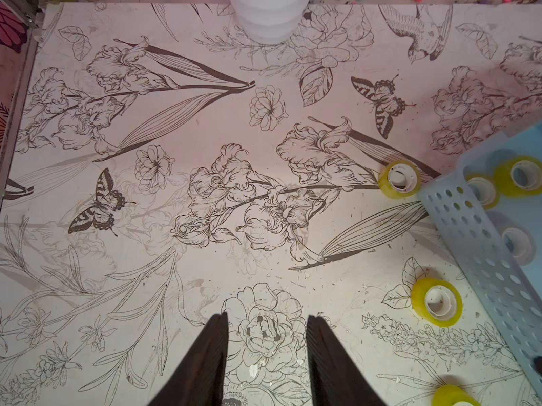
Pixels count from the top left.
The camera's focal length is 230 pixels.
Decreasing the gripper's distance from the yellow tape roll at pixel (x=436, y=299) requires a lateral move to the right.
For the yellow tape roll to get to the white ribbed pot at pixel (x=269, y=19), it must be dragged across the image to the left.
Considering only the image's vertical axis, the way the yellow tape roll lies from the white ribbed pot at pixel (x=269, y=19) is down.
